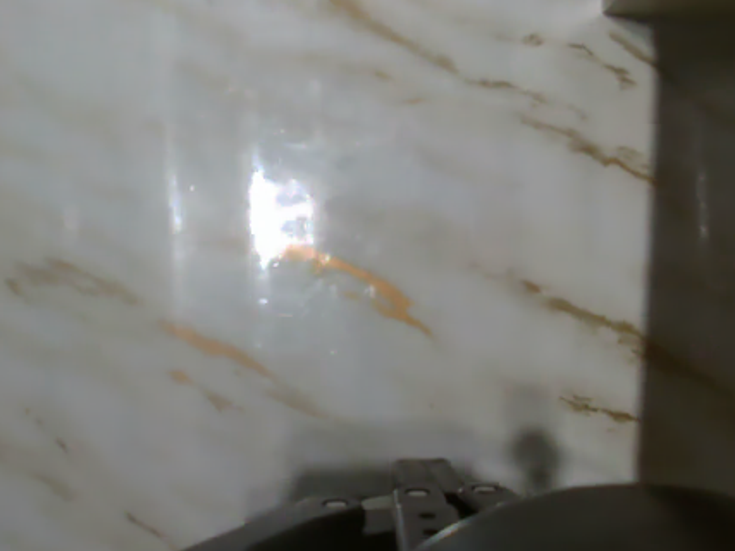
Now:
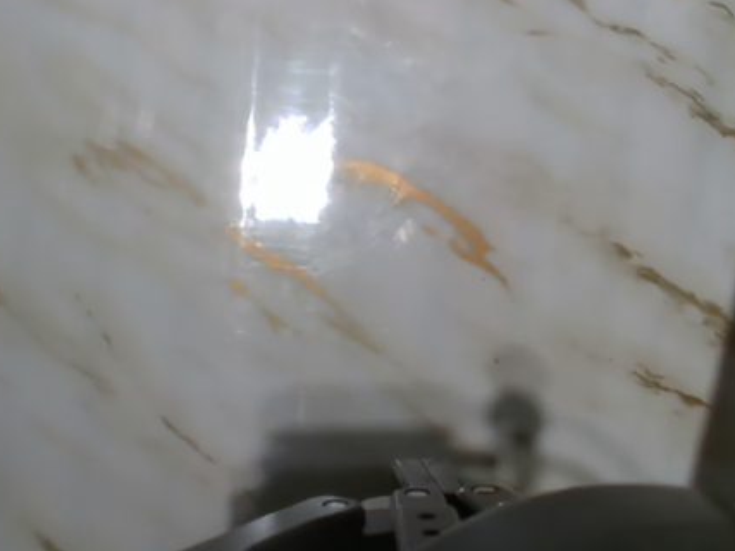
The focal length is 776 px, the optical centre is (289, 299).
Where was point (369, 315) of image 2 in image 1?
[307, 383]
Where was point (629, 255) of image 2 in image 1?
[538, 290]
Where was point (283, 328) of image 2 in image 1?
[227, 408]
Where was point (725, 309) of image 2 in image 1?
[637, 325]
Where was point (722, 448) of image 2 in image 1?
[658, 457]
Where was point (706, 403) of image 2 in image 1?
[635, 418]
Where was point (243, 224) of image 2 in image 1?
[178, 316]
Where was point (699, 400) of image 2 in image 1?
[628, 415]
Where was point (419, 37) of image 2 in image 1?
[311, 120]
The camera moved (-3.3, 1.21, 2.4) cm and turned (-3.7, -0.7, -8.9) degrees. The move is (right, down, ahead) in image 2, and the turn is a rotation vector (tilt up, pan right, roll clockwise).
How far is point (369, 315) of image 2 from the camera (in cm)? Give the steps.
In image 1: (307, 383)
Lens distortion: small
Without the rotation = (307, 383) rotated by (3.7, 0.7, 8.9) degrees = (307, 335)
Shift in x = 307 - 369 = -62 px
Pixels from centre = 307 - 289 = 18 px
Depth = (focal length * move right - pixels from centre * move ahead) / shift = (776 * (-3.3) - 18 * 2.4) / (-62) = (-2560.8 - 43.2) / (-62) = -2604 / (-62) = 42.0 cm
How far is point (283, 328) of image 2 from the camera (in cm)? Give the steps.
In image 1: (227, 408)
Lens distortion: small
Without the rotation = (227, 408) rotated by (3.7, 0.7, 8.9) degrees = (225, 347)
Shift in x = 225 - 283 = -58 px
Pixels from centre = 225 - 289 = -64 px
Depth = (focal length * move right - pixels from centre * move ahead) / shift = (776 * (-3.3) - (-64) * 2.4) / (-58) = (-2560.8 - (-153.6)) / (-58) = -2407.2 / (-58) = 41.5 cm
